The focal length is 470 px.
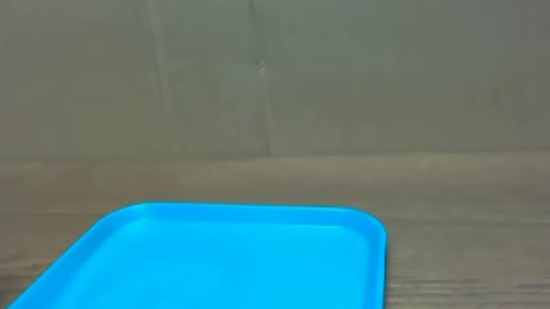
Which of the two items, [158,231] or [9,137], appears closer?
[158,231]

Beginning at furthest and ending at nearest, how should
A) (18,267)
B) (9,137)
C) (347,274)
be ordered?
(9,137) > (18,267) > (347,274)

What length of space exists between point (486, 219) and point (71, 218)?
0.451 m

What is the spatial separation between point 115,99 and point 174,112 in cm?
9.4

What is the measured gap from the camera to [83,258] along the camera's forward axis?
44.9 cm

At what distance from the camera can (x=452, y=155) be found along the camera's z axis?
1.895 feet

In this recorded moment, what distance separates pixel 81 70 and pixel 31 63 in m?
0.085

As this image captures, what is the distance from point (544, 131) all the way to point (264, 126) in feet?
1.110

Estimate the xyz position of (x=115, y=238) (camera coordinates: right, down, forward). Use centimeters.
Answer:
(-16.7, 8.8, 48.4)

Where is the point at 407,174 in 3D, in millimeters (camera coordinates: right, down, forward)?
(152, 24, 548)

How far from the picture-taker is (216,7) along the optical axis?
0.593 metres

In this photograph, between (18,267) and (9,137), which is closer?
(18,267)

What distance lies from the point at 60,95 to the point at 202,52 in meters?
0.244

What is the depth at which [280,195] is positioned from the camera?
54.0 cm

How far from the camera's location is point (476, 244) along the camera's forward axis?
41.3 centimetres

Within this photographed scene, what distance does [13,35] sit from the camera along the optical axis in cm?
67.7

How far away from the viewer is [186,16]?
606 millimetres

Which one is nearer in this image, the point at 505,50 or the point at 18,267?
the point at 18,267

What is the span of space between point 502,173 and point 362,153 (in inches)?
6.64

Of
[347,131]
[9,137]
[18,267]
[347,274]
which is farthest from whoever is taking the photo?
[9,137]

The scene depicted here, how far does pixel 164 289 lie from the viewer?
1.304 feet

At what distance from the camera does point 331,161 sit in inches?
23.94

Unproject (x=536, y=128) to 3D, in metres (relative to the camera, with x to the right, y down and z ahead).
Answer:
(0.305, -0.030, 0.559)
